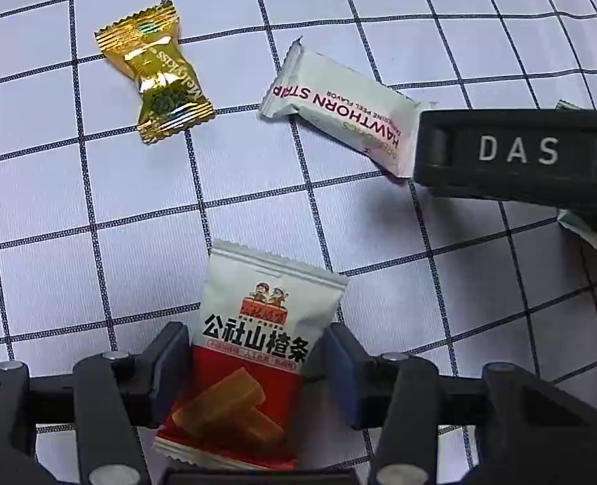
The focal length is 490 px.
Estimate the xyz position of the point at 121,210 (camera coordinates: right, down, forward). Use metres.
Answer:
(-0.065, -0.011, 0.171)

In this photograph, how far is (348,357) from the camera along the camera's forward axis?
4.49 inches

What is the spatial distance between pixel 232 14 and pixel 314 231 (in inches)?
3.91

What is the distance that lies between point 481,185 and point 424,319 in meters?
0.08

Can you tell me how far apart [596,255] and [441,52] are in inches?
4.83

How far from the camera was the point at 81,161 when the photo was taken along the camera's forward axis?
0.560 ft

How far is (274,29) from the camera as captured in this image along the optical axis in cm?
19.3

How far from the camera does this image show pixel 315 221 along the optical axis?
0.18m

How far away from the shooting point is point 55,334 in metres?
0.16

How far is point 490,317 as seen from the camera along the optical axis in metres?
0.19

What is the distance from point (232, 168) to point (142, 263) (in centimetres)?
4.9

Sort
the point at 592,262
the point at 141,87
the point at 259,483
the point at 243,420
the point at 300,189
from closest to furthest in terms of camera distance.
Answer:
the point at 259,483 → the point at 243,420 → the point at 141,87 → the point at 300,189 → the point at 592,262

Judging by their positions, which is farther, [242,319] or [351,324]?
[351,324]

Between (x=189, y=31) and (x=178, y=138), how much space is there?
0.160 feet

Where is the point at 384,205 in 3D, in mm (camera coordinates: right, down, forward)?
(34, -14, 189)

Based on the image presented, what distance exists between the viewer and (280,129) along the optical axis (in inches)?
7.34

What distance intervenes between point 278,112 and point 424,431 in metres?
0.14

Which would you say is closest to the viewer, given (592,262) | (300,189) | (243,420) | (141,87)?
(243,420)

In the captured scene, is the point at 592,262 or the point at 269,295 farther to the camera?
the point at 592,262

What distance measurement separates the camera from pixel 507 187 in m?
0.12

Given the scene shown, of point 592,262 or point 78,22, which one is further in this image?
point 592,262

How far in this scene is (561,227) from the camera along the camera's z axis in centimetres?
20.4

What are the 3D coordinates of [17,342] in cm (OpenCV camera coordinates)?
(-10.3, 3.8, 15.6)
